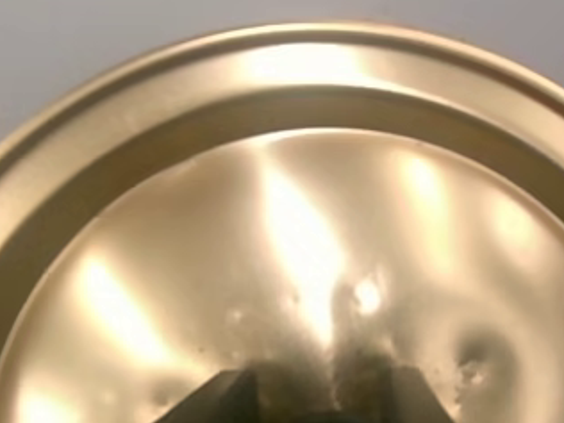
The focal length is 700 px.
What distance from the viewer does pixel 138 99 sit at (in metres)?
0.140

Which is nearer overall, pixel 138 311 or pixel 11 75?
pixel 138 311

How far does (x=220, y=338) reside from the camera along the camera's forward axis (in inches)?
5.65

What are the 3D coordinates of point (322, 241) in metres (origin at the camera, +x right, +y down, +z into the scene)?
(0.008, 0.006, 0.142)

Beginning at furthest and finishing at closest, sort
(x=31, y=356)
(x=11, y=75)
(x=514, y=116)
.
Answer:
1. (x=11, y=75)
2. (x=31, y=356)
3. (x=514, y=116)

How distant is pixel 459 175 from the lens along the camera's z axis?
13.8 centimetres

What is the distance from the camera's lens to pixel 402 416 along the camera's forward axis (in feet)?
0.341

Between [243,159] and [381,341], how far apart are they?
4.6cm

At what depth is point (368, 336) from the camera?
13.9cm

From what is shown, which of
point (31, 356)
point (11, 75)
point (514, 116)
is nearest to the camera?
point (514, 116)

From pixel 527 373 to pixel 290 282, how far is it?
0.052 m

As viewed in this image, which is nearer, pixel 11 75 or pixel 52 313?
pixel 52 313

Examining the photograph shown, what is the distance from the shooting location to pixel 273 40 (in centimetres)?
13.6

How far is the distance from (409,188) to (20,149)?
0.075 meters

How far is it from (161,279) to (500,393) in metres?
0.073

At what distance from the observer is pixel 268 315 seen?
0.142m

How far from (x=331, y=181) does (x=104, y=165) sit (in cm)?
4.4

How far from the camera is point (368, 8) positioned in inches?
13.58

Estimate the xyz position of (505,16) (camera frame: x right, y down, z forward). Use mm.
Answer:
(119, -104, 360)

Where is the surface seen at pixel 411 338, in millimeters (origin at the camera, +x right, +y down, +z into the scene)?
(26, 26, 138)

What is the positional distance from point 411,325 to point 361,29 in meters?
0.059

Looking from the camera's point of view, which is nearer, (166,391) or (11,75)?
(166,391)

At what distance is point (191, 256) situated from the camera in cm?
14.6
